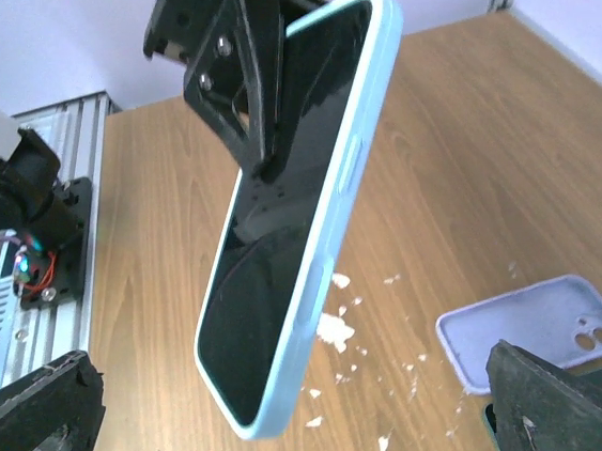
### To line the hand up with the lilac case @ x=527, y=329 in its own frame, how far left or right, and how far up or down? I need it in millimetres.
right: 213 millimetres, then down: 178 millimetres

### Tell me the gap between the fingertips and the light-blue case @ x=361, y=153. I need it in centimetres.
6.6 centimetres

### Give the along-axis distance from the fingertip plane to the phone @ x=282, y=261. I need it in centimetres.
4.9 centimetres

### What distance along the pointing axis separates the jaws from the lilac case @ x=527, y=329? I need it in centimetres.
22.8 centimetres

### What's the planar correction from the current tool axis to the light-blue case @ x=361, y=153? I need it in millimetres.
right: 20 millimetres, then up: 37 millimetres

